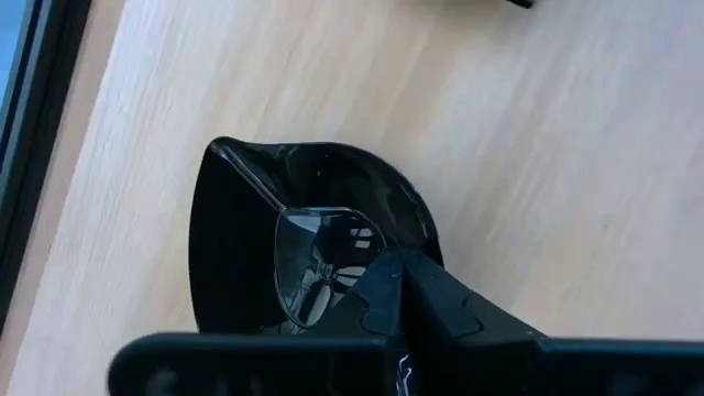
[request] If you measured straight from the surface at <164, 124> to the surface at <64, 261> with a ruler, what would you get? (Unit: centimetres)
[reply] 10.6 cm
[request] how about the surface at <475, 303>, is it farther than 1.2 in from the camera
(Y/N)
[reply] Y
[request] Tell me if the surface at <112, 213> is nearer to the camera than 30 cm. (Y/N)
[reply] Y
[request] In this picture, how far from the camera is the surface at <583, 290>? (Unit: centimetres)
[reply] 14.1 cm
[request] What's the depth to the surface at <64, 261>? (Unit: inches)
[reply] 8.1 in
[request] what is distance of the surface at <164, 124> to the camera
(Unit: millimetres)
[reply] 185 mm
